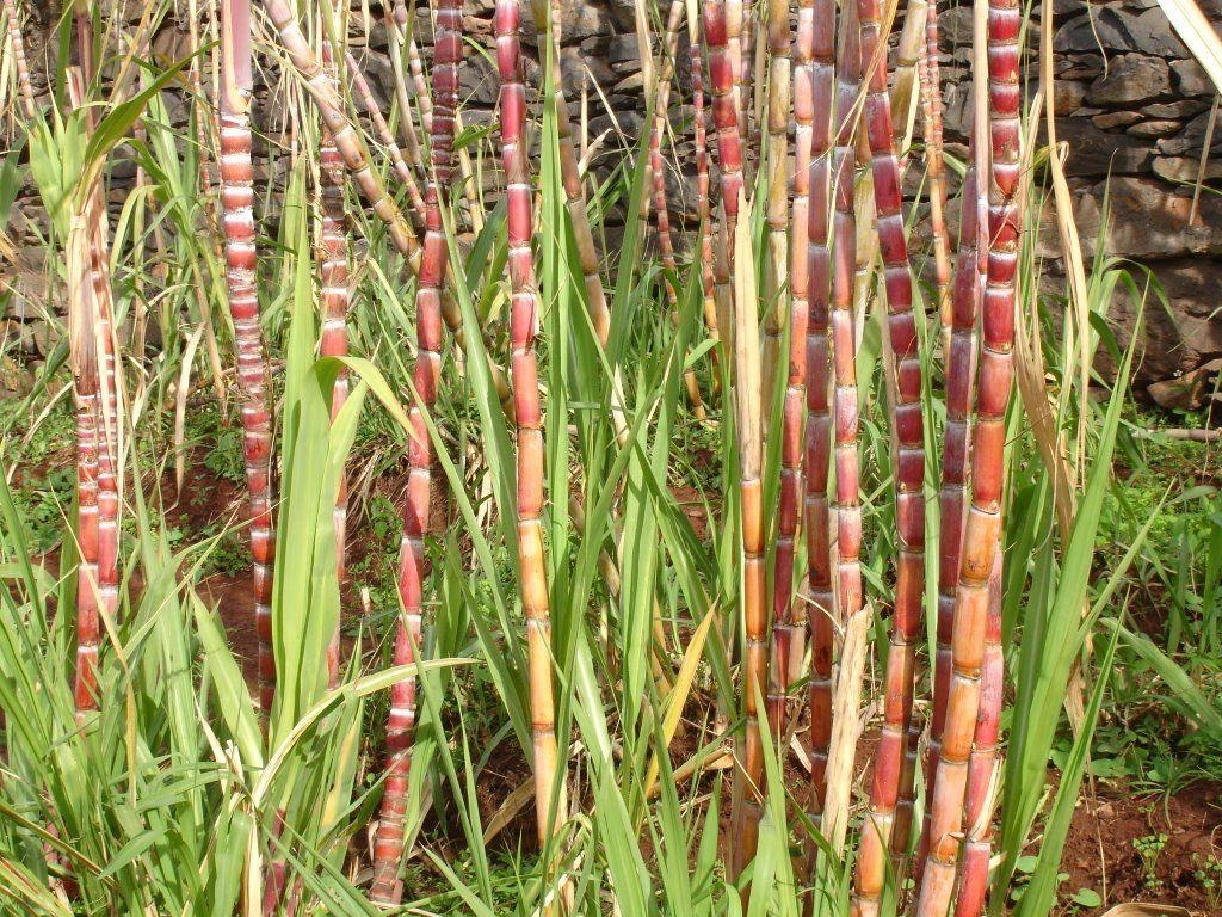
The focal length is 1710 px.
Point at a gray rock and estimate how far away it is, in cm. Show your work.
Location: (1119, 34)
Edges: (1059, 31), (1182, 42)
Span in the image = √((1182 − 1059)² + (42 − 31)²) = 123 px
Real span ≈ 28.0 cm
Distance = focal length × real span / span in the image = 1710 × 28.0 / 123 = 389.3 cm
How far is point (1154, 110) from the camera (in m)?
3.869
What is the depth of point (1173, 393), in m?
3.940
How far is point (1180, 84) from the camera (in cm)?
382.3
